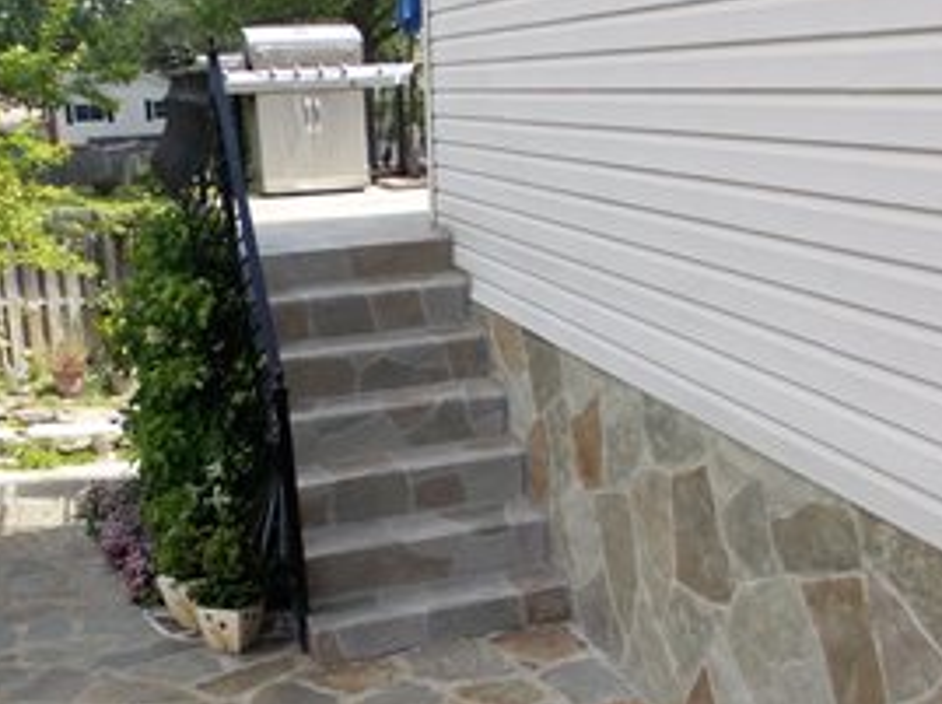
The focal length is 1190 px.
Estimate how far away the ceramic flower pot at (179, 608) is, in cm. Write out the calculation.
Edge pixels: (169, 576), (191, 632)
True span: about 23.4 cm
Span in pixels = sqrt((191 - 169)^2 + (632 - 576)^2) = 60 px
Depth = focal length * true span / span in pixels = 1190 * 23.4 / 60 = 464.1 cm
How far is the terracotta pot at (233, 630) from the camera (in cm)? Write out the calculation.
Edge pixels: (196, 622), (263, 622)
True span: about 24.1 cm
Span in pixels = 263 - 196 = 67 px
Depth = focal length * true span / span in pixels = 1190 * 24.1 / 67 = 428.0 cm
